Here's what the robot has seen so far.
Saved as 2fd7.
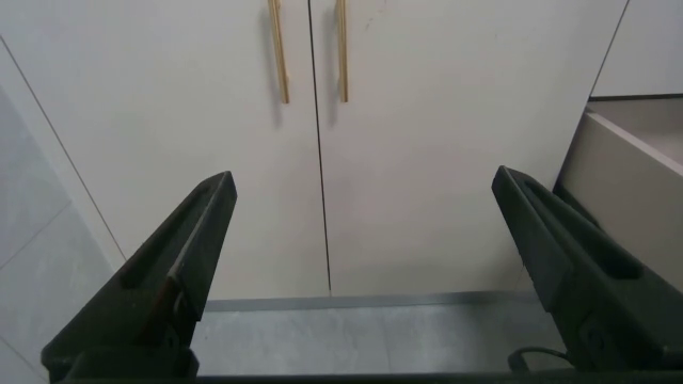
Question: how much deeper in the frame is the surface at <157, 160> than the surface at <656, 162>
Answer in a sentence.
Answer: The surface at <157, 160> is more remote from the camera than the surface at <656, 162> by 11.4 centimetres.

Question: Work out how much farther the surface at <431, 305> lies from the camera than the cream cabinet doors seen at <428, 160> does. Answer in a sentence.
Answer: Relative to the cream cabinet doors seen at <428, 160>, the surface at <431, 305> is further back by 32.7 centimetres.

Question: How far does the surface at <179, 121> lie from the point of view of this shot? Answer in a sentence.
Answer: Measured from the camera, the surface at <179, 121> is 52.7 centimetres away.

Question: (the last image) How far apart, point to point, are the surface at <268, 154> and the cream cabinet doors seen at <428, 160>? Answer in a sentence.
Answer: Measured in 3D, the distance from the surface at <268, 154> to the cream cabinet doors seen at <428, 160> is 26.6 centimetres.

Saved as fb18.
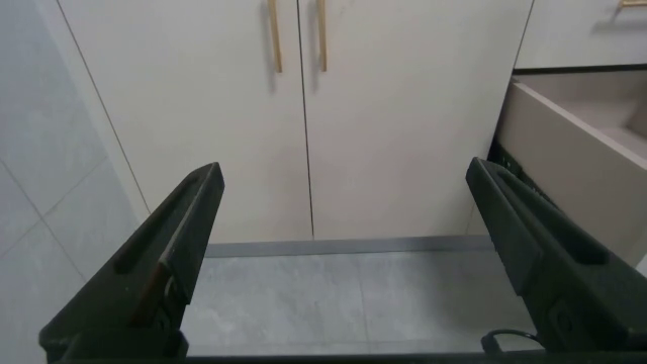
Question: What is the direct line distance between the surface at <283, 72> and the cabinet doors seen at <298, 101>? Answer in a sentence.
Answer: As the crow flies, the surface at <283, 72> to the cabinet doors seen at <298, 101> is 6.6 centimetres.

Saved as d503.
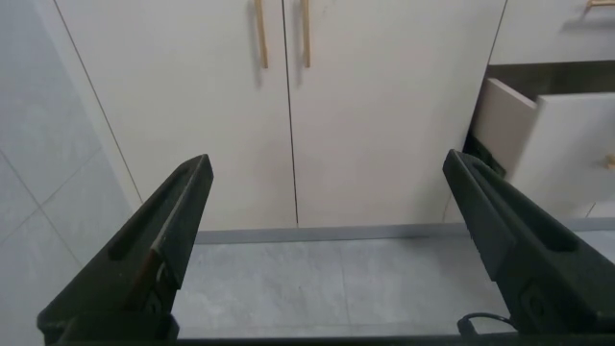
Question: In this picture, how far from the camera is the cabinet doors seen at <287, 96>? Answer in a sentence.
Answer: The distance from the camera to the cabinet doors seen at <287, 96> is 68.5 centimetres.

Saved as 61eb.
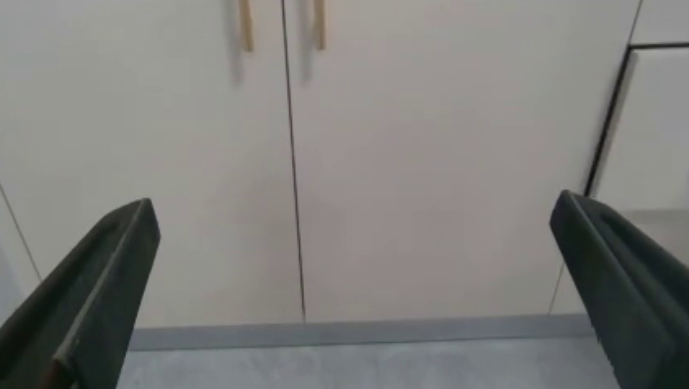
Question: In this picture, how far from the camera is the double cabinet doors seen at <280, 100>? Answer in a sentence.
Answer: The double cabinet doors seen at <280, 100> is at a depth of 69.4 centimetres.

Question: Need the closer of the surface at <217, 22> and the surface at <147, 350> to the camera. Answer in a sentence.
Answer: In the comparison between the surface at <217, 22> and the surface at <147, 350>, the closer to the camera is the surface at <217, 22>.

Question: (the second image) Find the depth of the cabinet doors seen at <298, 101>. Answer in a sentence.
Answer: The cabinet doors seen at <298, 101> lies at roughly 68.3 centimetres from the camera.

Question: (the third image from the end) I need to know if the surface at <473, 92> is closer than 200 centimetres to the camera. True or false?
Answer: True

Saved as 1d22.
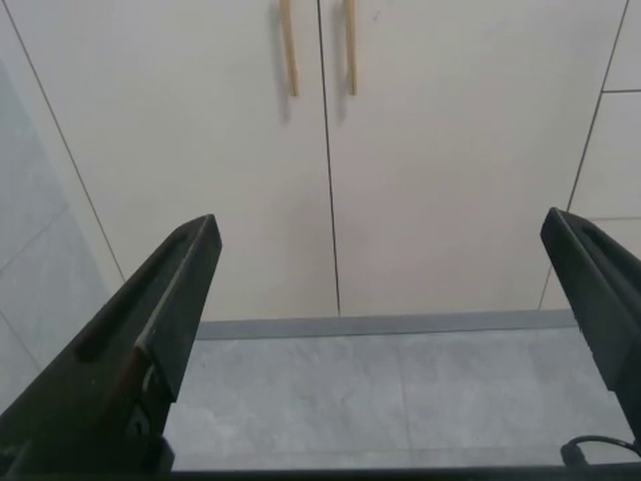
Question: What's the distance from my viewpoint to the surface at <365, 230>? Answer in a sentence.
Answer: Along the camera's viewing axis, the surface at <365, 230> is 80.0 centimetres out.

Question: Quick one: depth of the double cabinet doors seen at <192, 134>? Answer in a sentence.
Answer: The distance between the lens and the double cabinet doors seen at <192, 134> is 69.6 centimetres.

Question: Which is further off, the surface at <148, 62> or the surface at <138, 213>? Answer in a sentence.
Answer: Looking at the surface at <148, 62> and the surface at <138, 213>, the one further back is the surface at <138, 213>.

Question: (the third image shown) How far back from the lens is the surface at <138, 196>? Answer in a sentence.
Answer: The surface at <138, 196> appears at a camera distance of 82.5 centimetres.

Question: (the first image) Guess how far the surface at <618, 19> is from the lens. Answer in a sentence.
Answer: The surface at <618, 19> lies at roughly 46.9 centimetres from the camera.

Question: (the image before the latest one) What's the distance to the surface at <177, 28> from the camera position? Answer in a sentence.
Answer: Relative to the camera, the surface at <177, 28> sits at a depth of 63.4 centimetres.

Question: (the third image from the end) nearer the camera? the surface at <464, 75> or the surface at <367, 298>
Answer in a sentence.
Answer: Of the surface at <464, 75> and the surface at <367, 298>, nearest the camera position is the surface at <464, 75>.

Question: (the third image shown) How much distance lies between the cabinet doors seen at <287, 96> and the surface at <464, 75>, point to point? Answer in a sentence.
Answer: The 3D distance between the cabinet doors seen at <287, 96> and the surface at <464, 75> comes to 38.1 centimetres.

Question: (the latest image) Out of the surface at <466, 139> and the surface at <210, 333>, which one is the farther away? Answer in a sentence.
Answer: Between the surface at <466, 139> and the surface at <210, 333>, the one lying at greater depth is the surface at <210, 333>.

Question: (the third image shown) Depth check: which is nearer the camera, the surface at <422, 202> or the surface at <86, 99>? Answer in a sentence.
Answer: Of the surface at <422, 202> and the surface at <86, 99>, nearest the camera position is the surface at <86, 99>.

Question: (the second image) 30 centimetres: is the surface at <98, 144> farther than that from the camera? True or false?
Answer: True

